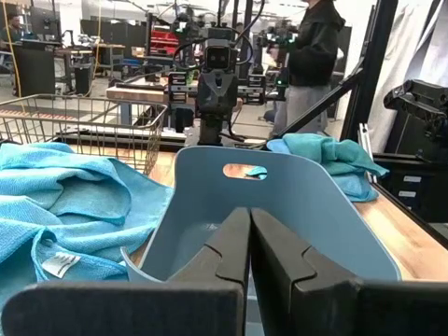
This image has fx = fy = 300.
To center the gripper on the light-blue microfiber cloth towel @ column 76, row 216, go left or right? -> left
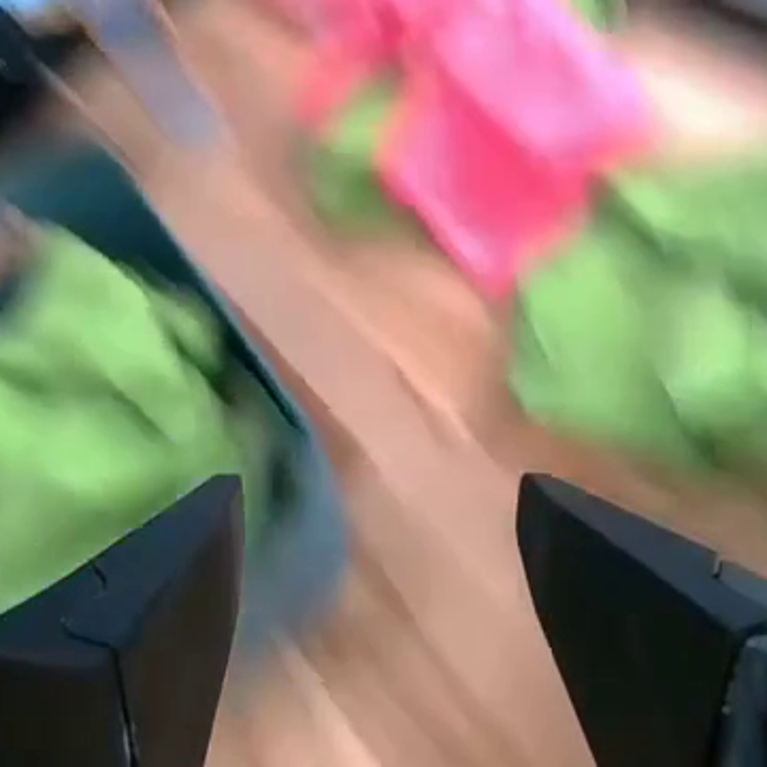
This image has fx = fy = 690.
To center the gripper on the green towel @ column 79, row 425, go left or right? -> left
